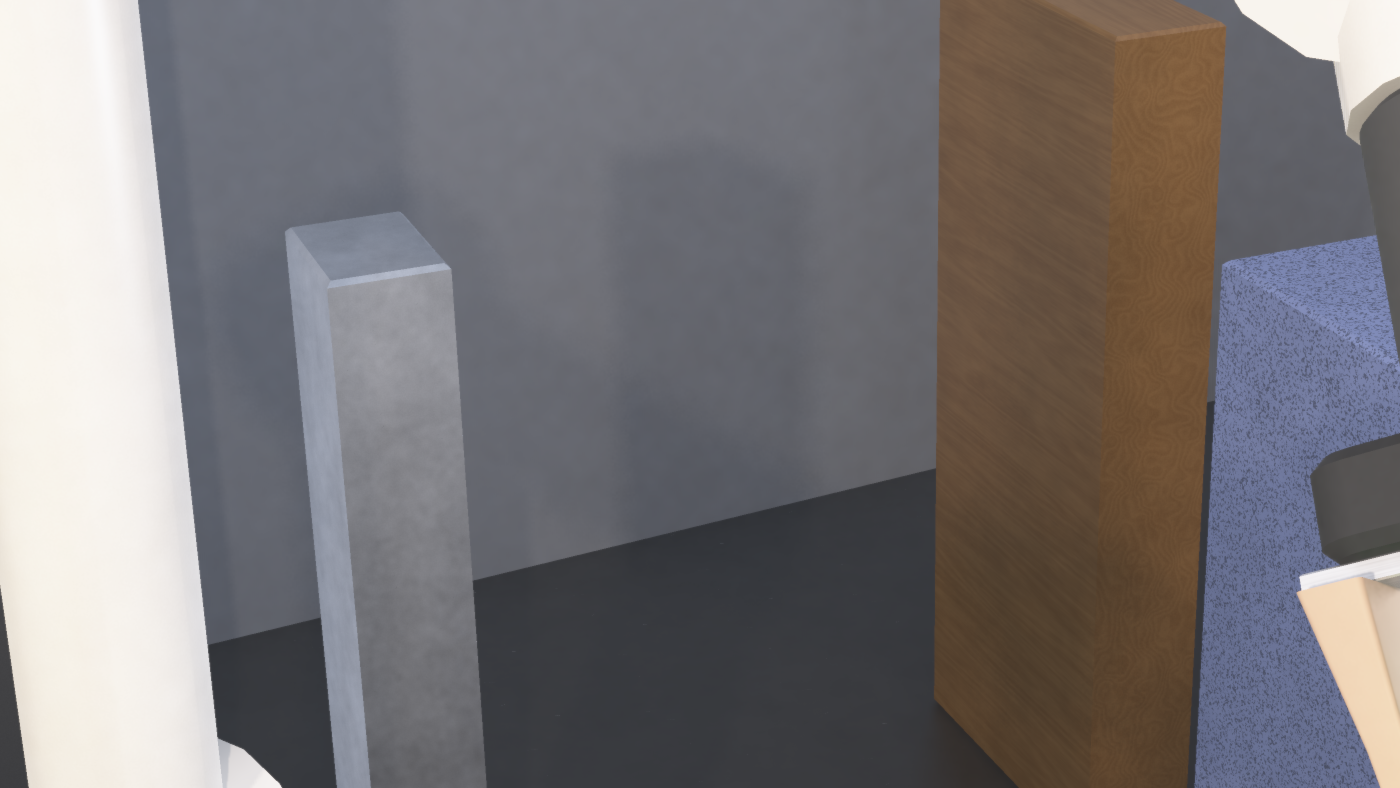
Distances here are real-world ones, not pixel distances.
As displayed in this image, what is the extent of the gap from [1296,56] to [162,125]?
5.591 feet

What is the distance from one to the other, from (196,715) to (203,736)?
0.011m

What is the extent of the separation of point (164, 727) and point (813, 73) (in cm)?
274.5

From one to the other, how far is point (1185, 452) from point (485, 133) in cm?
106.0

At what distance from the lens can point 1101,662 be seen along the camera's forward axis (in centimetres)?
287.1

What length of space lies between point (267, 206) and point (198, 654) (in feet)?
7.946

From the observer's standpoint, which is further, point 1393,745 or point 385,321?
point 385,321

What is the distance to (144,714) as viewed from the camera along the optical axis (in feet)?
3.024

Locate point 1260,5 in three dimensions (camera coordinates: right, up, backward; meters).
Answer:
(0.140, 0.097, -0.668)

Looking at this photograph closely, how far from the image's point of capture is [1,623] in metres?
2.223

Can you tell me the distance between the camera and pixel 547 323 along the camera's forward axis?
139.61 inches

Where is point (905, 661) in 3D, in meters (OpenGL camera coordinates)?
(0.260, -0.338, -3.394)

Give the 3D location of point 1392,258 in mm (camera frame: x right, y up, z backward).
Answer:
(165, 32, -638)

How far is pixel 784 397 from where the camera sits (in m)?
3.758

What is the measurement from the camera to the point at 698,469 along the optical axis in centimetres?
373.5

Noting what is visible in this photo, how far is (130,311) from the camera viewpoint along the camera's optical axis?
0.871 m

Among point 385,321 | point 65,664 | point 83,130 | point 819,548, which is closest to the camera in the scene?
point 83,130

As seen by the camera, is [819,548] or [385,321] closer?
[385,321]

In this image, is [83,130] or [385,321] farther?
[385,321]

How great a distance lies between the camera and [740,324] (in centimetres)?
368.3

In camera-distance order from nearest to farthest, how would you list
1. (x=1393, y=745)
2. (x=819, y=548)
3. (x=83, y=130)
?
(x=1393, y=745), (x=83, y=130), (x=819, y=548)

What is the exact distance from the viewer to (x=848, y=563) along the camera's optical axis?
143.64 inches

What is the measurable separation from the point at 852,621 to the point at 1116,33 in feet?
3.662
